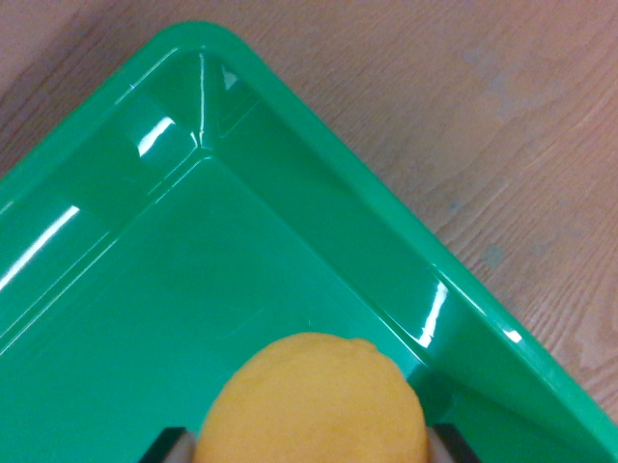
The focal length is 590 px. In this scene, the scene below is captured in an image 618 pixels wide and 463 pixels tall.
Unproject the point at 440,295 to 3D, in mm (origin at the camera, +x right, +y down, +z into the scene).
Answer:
(59, 27, 273)

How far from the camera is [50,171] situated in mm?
219

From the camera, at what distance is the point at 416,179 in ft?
1.26

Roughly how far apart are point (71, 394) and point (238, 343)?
101mm

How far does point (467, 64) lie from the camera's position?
15.30 inches

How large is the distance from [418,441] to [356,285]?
248mm

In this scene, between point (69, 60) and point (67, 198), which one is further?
point (69, 60)

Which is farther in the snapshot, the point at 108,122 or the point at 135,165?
the point at 135,165

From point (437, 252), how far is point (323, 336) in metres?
0.13

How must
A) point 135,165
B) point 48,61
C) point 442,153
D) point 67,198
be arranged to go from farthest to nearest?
point 442,153 → point 48,61 → point 135,165 → point 67,198

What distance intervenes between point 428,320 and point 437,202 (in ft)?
0.32

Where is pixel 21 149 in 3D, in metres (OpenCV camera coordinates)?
(-0.170, -0.052, 0.348)

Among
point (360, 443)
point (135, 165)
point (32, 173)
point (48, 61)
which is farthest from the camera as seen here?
point (48, 61)

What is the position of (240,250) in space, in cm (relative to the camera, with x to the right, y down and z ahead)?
(-4.5, 0.8, 36.8)

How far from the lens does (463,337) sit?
0.30m

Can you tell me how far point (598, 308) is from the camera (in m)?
0.41

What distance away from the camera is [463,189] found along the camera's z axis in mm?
390

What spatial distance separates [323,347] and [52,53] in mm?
294

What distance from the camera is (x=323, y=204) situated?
0.29m

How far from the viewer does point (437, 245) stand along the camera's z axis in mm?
255

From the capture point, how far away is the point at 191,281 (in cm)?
36.2

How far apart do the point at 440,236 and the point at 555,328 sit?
0.339ft
